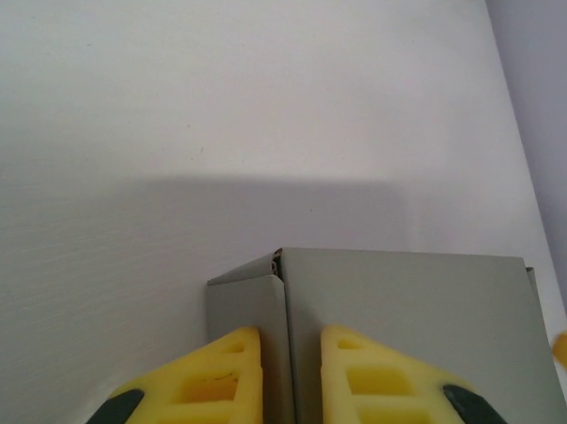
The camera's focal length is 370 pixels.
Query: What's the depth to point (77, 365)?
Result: 0.094 m
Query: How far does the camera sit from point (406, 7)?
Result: 0.337 m
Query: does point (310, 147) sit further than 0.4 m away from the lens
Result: No
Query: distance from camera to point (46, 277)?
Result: 0.093 m
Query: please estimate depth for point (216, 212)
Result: 0.135 m
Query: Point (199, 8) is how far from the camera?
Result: 0.150 m
